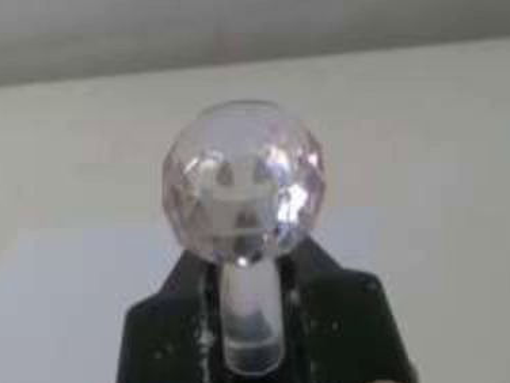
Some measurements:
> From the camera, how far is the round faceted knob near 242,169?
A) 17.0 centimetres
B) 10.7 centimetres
B)
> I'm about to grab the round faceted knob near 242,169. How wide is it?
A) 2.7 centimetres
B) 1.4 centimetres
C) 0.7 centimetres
A)
